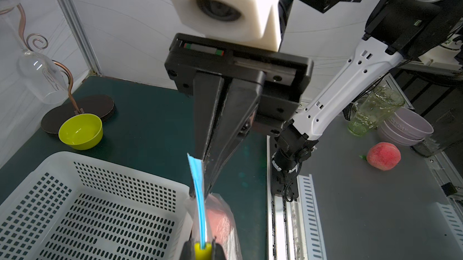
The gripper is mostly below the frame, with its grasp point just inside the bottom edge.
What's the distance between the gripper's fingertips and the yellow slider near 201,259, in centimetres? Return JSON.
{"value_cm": 1.0}
